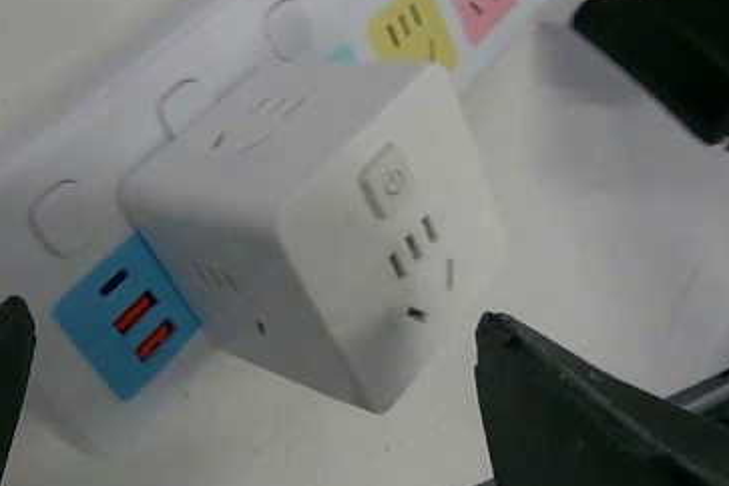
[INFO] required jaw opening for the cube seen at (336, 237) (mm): 84
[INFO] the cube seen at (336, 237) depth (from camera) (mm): 159
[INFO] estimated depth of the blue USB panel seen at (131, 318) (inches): 8.0
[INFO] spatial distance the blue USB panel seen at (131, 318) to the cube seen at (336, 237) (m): 0.069
